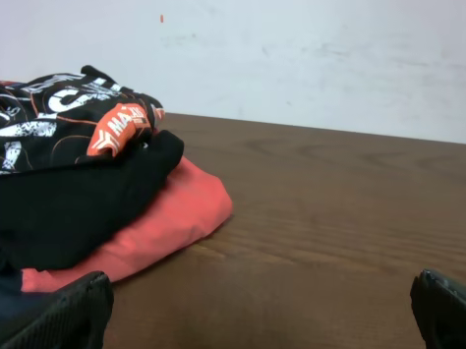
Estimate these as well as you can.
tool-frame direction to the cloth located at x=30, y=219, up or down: down
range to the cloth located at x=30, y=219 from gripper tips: 19.3 centimetres
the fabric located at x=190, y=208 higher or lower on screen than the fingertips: higher
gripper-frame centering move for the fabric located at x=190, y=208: left: 7.2 centimetres, down: 9.5 centimetres
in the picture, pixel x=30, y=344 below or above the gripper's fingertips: below
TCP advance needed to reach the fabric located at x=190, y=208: 19.4 centimetres
